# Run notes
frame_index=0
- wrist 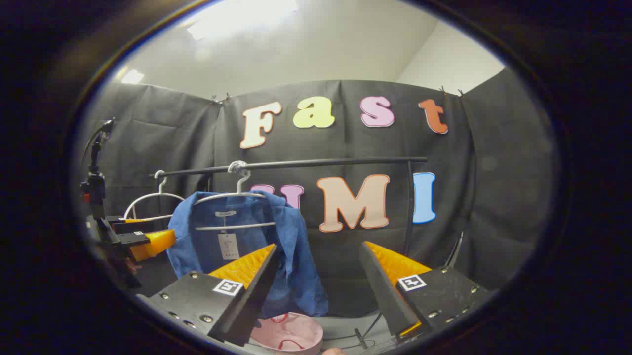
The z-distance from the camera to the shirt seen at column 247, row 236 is 372 mm.
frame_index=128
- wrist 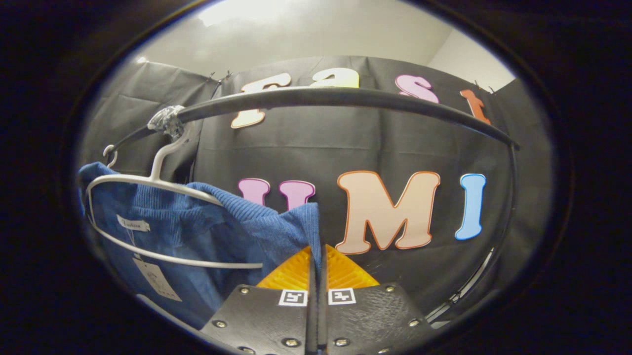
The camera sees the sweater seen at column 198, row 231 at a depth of 143 mm.
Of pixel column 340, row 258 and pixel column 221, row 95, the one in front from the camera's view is pixel column 340, row 258.
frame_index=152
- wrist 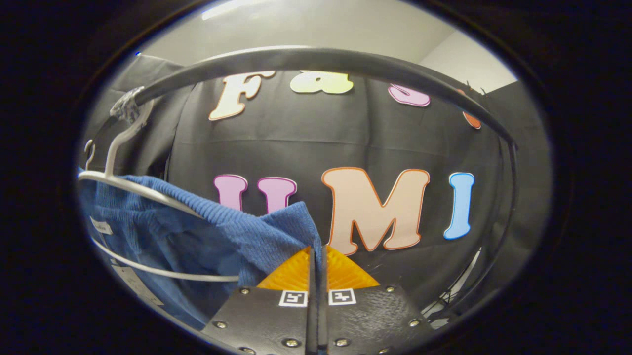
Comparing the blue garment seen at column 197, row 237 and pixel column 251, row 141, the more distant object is pixel column 251, row 141.
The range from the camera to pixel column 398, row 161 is 450 mm.
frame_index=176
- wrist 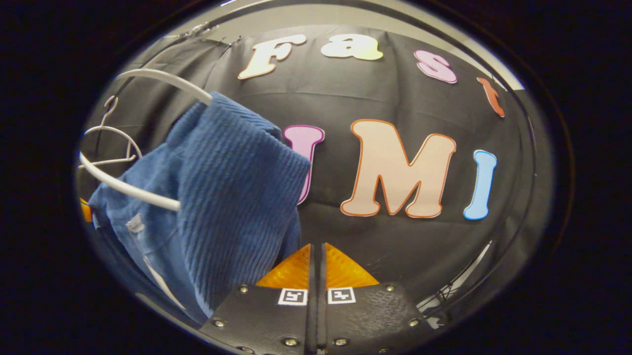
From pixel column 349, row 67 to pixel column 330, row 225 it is 624 mm.
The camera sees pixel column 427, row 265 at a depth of 416 mm.
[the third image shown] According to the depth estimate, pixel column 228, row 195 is 478 mm from the camera.
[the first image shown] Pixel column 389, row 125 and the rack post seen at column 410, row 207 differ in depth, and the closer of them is the rack post seen at column 410, row 207.
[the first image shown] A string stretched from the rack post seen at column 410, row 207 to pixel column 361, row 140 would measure 524 mm.
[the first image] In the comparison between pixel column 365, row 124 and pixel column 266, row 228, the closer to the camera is pixel column 266, row 228.
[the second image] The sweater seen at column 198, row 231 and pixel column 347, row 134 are 521 mm apart.
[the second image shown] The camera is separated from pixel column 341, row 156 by 511 mm.
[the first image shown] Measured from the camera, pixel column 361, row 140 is 788 mm away.
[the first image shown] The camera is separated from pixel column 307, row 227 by 783 mm.
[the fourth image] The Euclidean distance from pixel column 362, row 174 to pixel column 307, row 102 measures 307 mm.
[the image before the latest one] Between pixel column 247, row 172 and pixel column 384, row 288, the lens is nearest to pixel column 384, row 288.
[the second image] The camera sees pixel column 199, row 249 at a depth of 141 mm.
